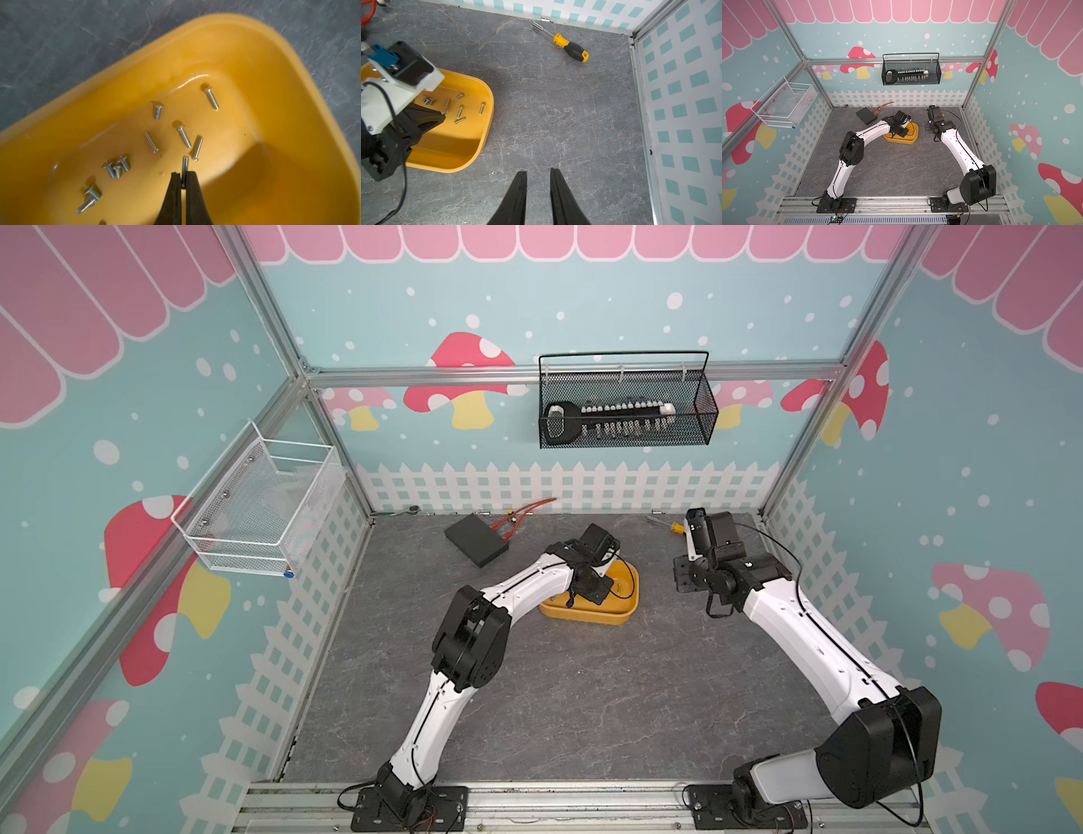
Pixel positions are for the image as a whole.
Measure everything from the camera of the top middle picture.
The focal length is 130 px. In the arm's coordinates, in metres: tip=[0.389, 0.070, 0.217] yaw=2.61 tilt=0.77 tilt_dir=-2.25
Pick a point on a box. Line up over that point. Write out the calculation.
Box: at (449, 144)
Spot straight below the gripper: (527, 159)
Error right in the picture: about -0.172 m
Error up in the picture: about 0.031 m
Picture right, in the arm's axes = (cos(yaw), sin(yaw)) = (cos(2.61), sin(2.61)) = (-0.862, 0.507)
Picture up, in the arm's axes = (-sin(yaw), cos(yaw)) = (-0.507, -0.862)
Move = error right * picture right + error up * picture up = -0.172 * (-0.862, 0.507) + 0.031 * (-0.507, -0.862) = (0.133, -0.114) m
Goal = tip + move = (0.389, 0.070) + (0.133, -0.114) = (0.522, -0.044) m
Length of the move = sqrt(0.133^2 + (-0.114)^2) = 0.175 m
Lined up to begin with (within 0.02 m)? 0.175 >= 0.02, so no
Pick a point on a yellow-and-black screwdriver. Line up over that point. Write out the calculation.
Yellow-and-black screwdriver: at (570, 48)
Spot straight below the gripper: (527, 159)
Error right in the picture: about 0.111 m
Error up in the picture: about 0.277 m
Picture right, in the arm's axes = (cos(yaw), sin(yaw)) = (cos(2.61), sin(2.61)) = (-0.862, 0.507)
Picture up, in the arm's axes = (-sin(yaw), cos(yaw)) = (-0.507, -0.862)
Move = error right * picture right + error up * picture up = 0.111 * (-0.862, 0.507) + 0.277 * (-0.507, -0.862) = (-0.236, -0.182) m
Goal = tip + move = (0.389, 0.070) + (-0.236, -0.182) = (0.153, -0.112) m
Length of the move = sqrt((-0.236)^2 + (-0.182)^2) = 0.298 m
Lined up to begin with (within 0.02 m)? 0.298 >= 0.02, so no
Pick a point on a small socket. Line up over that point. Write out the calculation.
Small socket: at (545, 18)
Spot straight below the gripper: (527, 159)
Error right in the picture: about 0.045 m
Error up in the picture: about 0.392 m
Picture right, in the arm's axes = (cos(yaw), sin(yaw)) = (cos(2.61), sin(2.61)) = (-0.862, 0.507)
Picture up, in the arm's axes = (-sin(yaw), cos(yaw)) = (-0.507, -0.862)
Move = error right * picture right + error up * picture up = 0.045 * (-0.862, 0.507) + 0.392 * (-0.507, -0.862) = (-0.238, -0.315) m
Goal = tip + move = (0.389, 0.070) + (-0.238, -0.315) = (0.151, -0.245) m
Length of the move = sqrt((-0.238)^2 + (-0.315)^2) = 0.395 m
Lined up to begin with (within 0.02 m)? 0.395 >= 0.02, so no
